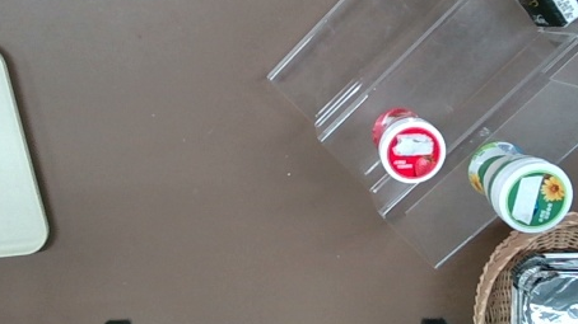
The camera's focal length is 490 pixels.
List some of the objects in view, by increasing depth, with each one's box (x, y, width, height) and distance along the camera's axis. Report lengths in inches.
1. white red-labeled container: [469, 142, 104, 91], 13.9 in
2. white red-labeled container: [373, 108, 74, 76], 16.2 in

